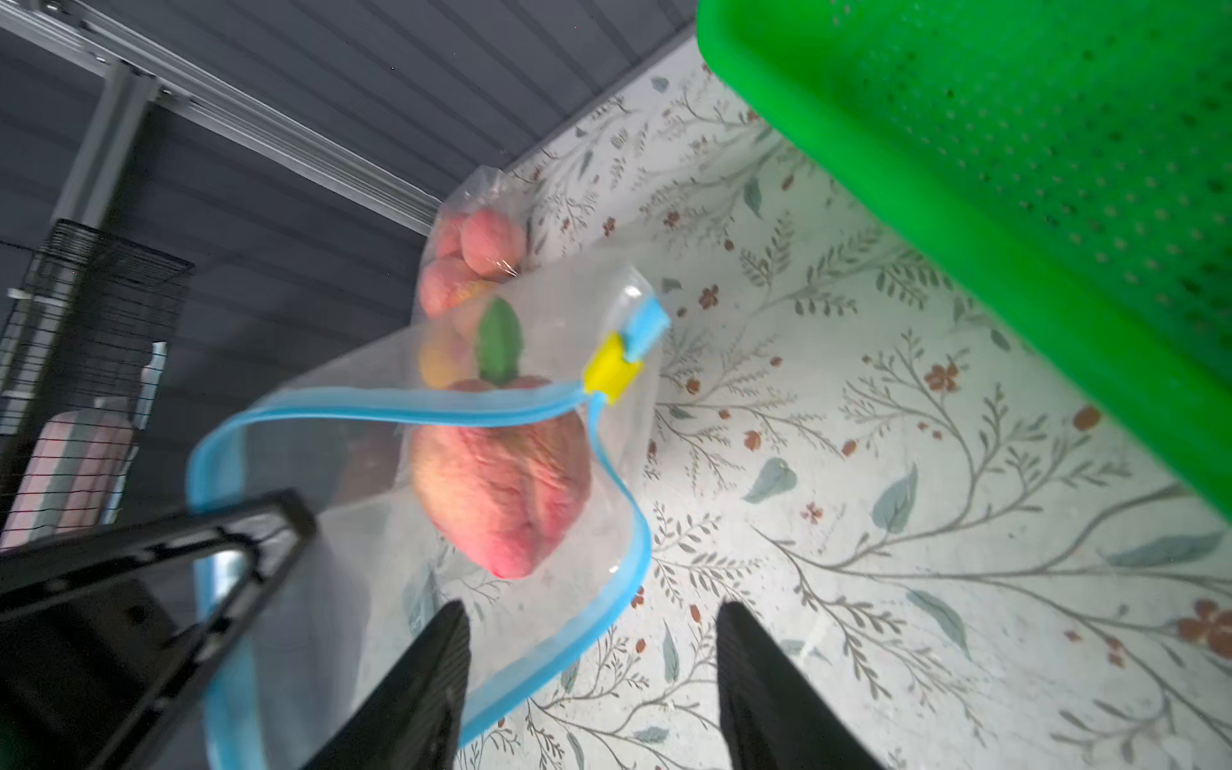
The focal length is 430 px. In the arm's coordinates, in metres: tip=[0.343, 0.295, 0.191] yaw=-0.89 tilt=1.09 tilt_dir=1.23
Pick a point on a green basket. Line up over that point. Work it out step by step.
Green basket: at (1000, 167)
Where the gripper would land: (852, 597)
Error right in the picture ≈ 0.101 m
Error up in the picture ≈ 0.174 m
Picture right, in the arm's axes = (cos(yaw), sin(yaw)) = (cos(-0.89), sin(-0.89)) = (0.629, -0.777)
Picture up, in the arm's axes = (-sin(yaw), cos(yaw)) = (0.777, 0.629)
Move = error right × picture right + error up × picture up = 0.101 × (0.629, -0.777) + 0.174 × (0.777, 0.629) = (0.199, 0.031) m
Goal = tip + move = (0.343, 0.295) + (0.199, 0.031) = (0.542, 0.326) m
Length of the move = √(0.199² + 0.031²) = 0.201 m
Lined up before the move (within 0.02 m)? 0.201 ≥ 0.02, so no
